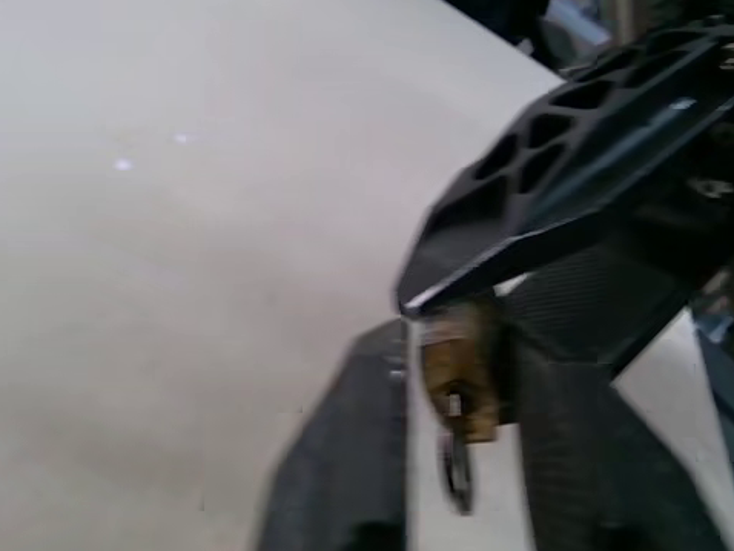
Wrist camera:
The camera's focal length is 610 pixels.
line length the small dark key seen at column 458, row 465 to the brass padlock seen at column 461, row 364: 0.7 inches
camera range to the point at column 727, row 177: 4.5 inches
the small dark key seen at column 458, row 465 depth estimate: 3.8 inches
